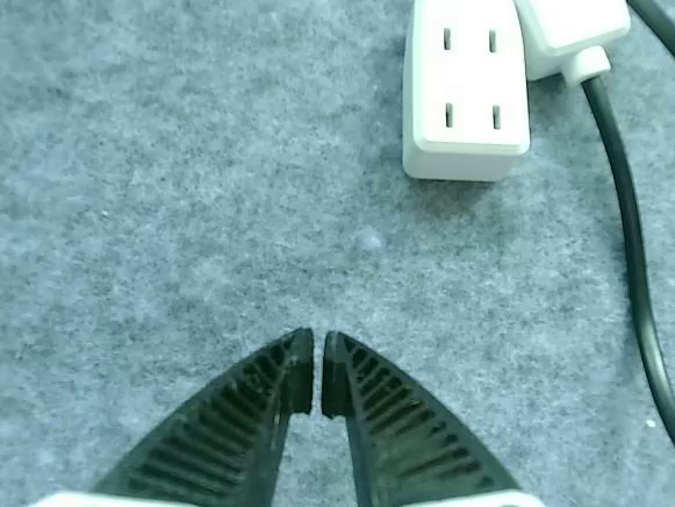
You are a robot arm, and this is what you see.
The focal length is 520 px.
How far back from the lens is the black lead near x=631, y=228?
Approximately 0.166 m.
How far back from the lens is pixel x=490, y=44?
Approximately 0.159 m.
How far back from the lens is pixel x=604, y=129?
Approximately 0.166 m.
How far back from the lens is pixel x=178, y=258?
Approximately 0.160 m.
How far back from the lens is pixel x=325, y=271?
Approximately 0.163 m.
How far back from the lens is pixel x=528, y=448?
Approximately 0.159 m.
Please report the distance between the lens and pixel x=43, y=348.
Depth: 0.155 m.
Is pixel x=4, y=244 more distant from the camera than 0.4 m?
Nope
